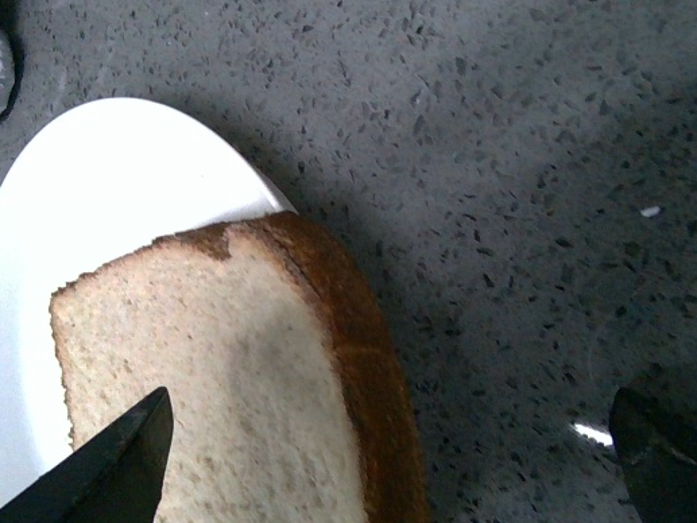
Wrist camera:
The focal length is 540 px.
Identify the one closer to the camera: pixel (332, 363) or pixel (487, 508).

Pixel (332, 363).

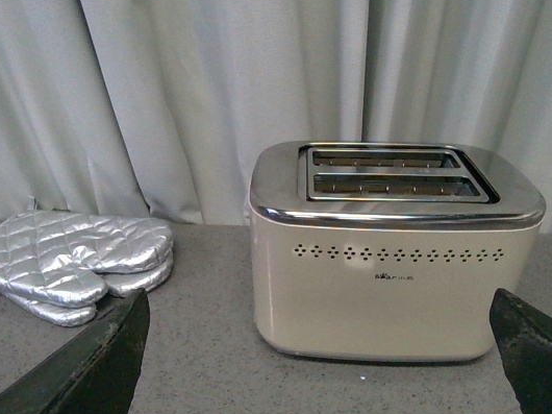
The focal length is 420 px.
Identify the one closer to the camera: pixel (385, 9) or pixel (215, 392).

Pixel (215, 392).

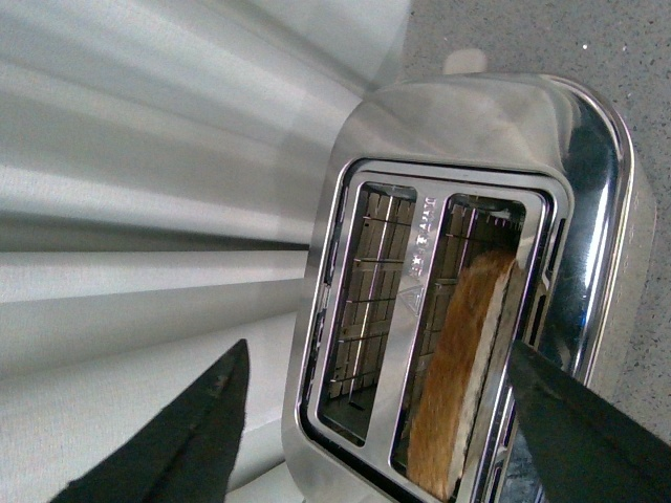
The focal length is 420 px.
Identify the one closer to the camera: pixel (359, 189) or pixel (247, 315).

Pixel (359, 189).

